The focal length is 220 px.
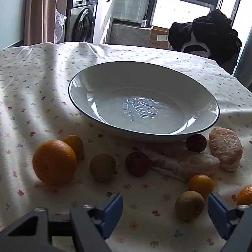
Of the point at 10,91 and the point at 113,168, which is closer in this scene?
the point at 113,168

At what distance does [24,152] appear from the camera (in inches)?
9.02

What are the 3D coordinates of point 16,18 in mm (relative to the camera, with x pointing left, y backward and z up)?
(627, -989, 593)

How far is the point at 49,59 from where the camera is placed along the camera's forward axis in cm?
44.0

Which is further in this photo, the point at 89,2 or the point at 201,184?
the point at 89,2

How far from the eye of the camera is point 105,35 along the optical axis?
261.2 cm

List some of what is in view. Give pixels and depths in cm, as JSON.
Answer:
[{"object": "kiwi", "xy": [190, 206], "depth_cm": 17.4}]

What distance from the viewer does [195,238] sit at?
6.54 inches

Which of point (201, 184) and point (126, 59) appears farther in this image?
point (126, 59)

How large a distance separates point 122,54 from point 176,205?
430 mm

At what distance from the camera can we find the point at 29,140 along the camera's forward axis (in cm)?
24.5

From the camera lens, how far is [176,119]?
0.996 feet

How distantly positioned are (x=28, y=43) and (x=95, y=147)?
3.857ft

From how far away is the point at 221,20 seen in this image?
3.742 feet

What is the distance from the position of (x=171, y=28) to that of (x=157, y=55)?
79.9 centimetres

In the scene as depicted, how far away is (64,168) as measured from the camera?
0.19 m

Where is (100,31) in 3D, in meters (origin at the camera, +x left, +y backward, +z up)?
(0.335, -2.382, 1.100)

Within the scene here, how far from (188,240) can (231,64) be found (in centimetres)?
134.1
